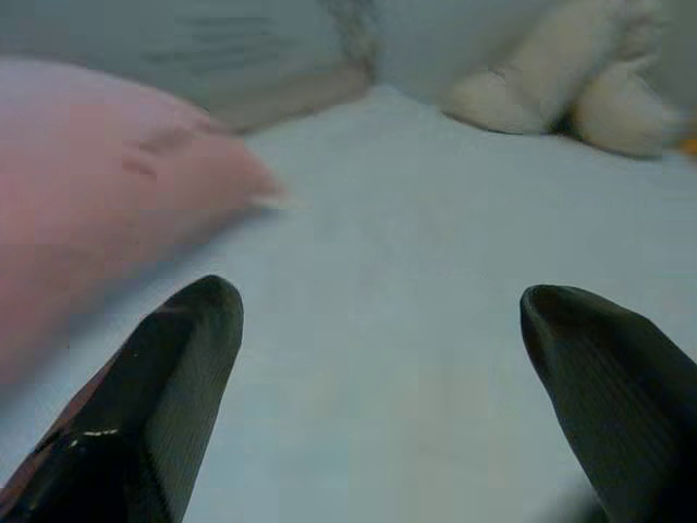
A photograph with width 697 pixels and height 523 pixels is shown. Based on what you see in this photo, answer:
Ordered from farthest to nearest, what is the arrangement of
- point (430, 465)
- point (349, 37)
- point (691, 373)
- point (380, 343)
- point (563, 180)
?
point (349, 37) → point (563, 180) → point (380, 343) → point (430, 465) → point (691, 373)

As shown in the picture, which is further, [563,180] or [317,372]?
[563,180]

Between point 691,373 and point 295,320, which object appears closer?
point 691,373

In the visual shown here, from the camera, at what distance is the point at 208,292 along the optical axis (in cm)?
9.0

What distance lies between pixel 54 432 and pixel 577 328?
0.272 ft

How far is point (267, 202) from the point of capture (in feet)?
1.790

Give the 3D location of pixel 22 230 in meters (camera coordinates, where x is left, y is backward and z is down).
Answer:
(0.192, -0.260, -0.017)

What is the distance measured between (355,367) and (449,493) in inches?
4.20

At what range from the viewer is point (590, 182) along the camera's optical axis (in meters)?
0.768

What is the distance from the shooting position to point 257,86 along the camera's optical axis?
809 millimetres

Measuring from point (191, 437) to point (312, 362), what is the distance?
0.853 feet

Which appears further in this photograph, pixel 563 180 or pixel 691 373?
pixel 563 180

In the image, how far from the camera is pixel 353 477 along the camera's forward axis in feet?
0.840

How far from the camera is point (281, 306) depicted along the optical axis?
379 mm

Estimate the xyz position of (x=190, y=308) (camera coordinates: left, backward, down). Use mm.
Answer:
(28, -80, 9)

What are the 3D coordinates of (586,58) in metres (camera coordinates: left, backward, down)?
(-0.487, -0.891, -0.409)

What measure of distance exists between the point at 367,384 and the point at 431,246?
0.738ft

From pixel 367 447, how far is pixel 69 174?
0.267 metres

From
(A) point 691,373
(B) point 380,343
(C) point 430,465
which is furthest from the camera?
(B) point 380,343

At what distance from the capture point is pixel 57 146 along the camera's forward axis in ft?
1.017

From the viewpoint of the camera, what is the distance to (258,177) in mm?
436

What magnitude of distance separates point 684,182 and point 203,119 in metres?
0.846

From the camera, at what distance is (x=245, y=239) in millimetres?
467
